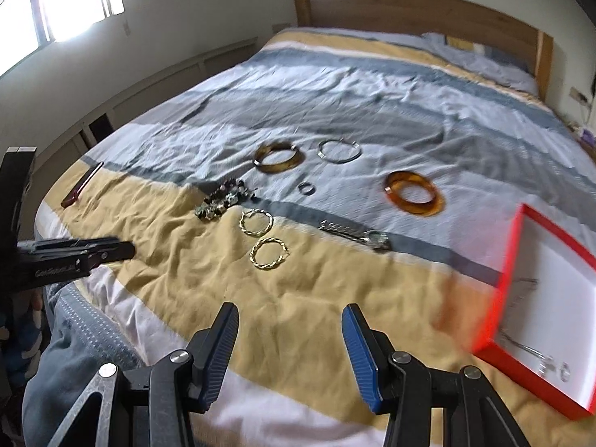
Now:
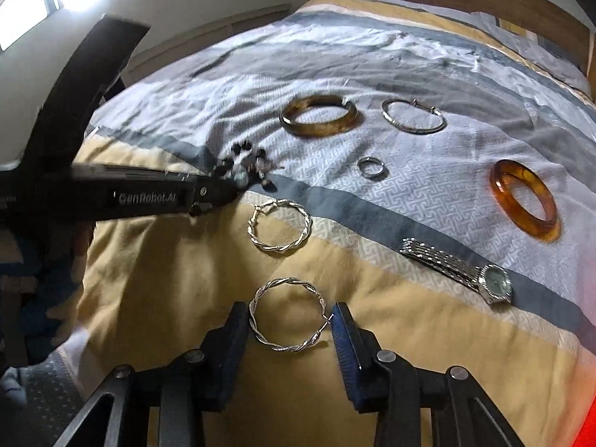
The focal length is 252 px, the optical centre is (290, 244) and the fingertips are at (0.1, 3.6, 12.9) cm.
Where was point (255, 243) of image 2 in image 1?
[244, 231]
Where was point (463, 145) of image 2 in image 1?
[369, 166]
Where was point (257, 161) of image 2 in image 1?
[239, 188]
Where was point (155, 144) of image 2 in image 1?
[168, 179]
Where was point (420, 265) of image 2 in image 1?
[330, 234]
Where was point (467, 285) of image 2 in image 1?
[358, 241]
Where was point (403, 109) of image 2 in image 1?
[332, 146]
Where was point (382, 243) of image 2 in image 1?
[309, 225]
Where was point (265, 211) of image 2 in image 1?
[248, 216]
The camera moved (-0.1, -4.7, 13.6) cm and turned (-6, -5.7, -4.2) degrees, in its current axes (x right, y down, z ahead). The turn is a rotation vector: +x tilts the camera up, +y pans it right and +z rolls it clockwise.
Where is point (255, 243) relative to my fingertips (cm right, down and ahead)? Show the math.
Match in image 1: (244, 231)
Lens distortion: small
Corrected for the turn = (244, 231) rotated by (6, 5.7, 4.2) degrees = (271, 202)
Disparity in y = 202 − 243 = -41 px
Pixels from centre = 202 − 244 = -42 px
Depth = (focal length × move down − pixels from centre × move ahead) ÷ disparity = (252 × (-4.7) − (-42) × 13.6) ÷ (-41) = (-1184.4 − (-571.2)) ÷ (-41) = -613.2 ÷ (-41) = 15.0 cm
Right of the camera = (x − centre x) × depth ÷ focal length = (255 − 290) × 15.0 ÷ 252 = -2.1 cm
Down from the camera = (y − centre y) × depth ÷ focal length = (243 − 244) × 15.0 ÷ 252 = -0.1 cm
From the fingertips = (right, down, depth) − fingertips = (-2.1, -0.1, 15.0) − (0.1, 3.6, 12.9) = (-2.2, -3.7, 2.1) cm
Between the fingers? no
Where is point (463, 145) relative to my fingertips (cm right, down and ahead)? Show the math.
Match in image 1: (369, 166)
Lens distortion: too large to triangulate
Depth ≈ 17.4 cm
Right of the camera ≈ 15.6 cm
Down from the camera ≈ -9.0 cm
From the fingertips = (right, down, depth) − fingertips = (15.6, -9.0, 17.4) − (0.1, 3.6, 12.9) = (15.5, -12.6, 4.5) cm
Between the fingers? no
